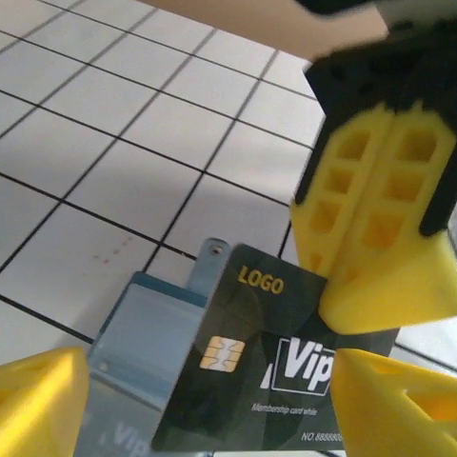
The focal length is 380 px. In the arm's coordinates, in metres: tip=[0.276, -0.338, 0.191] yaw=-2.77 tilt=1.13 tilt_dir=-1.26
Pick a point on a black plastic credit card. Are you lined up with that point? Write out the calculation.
Black plastic credit card: pixel (233, 382)
Where the gripper would land, going straight down: (208, 367)
Error right in the picture ~ 0.007 m
Error up in the picture ~ -0.003 m
Picture right, in the arm's axes = (cos(yaw), sin(yaw)) = (cos(-2.77), sin(-2.77)) = (-0.932, -0.363)
Picture up, in the arm's axes = (-sin(yaw), cos(yaw)) = (0.363, -0.932)
Move = error right * picture right + error up * picture up = 0.007 * (-0.932, -0.363) + (-0.003) * (0.363, -0.932) = (-0.008, 0.000) m
New position = tip + move = (0.276, -0.338) + (-0.008, 0.000) = (0.268, -0.338) m
Distance to move = sqrt((-0.008)**2 + 0.000**2) = 0.008 m
Lined up (within 0.02 m)? 0.008 < 0.02, so yes
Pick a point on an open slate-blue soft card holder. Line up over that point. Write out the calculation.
Open slate-blue soft card holder: pixel (143, 333)
Where the gripper would land, going straight down: (208, 367)
Error right in the picture ~ -0.023 m
Error up in the picture ~ 0.079 m
Picture right, in the arm's axes = (cos(yaw), sin(yaw)) = (cos(-2.77), sin(-2.77)) = (-0.932, -0.363)
Picture up, in the arm's axes = (-sin(yaw), cos(yaw)) = (0.363, -0.932)
Move = error right * picture right + error up * picture up = -0.023 * (-0.932, -0.363) + 0.079 * (0.363, -0.932) = (0.050, -0.065) m
New position = tip + move = (0.276, -0.338) + (0.050, -0.065) = (0.326, -0.403) m
Distance to move = sqrt(0.050**2 + (-0.065)**2) = 0.082 m
Already lined up (within 0.02 m)? 0.082 >= 0.02, so no
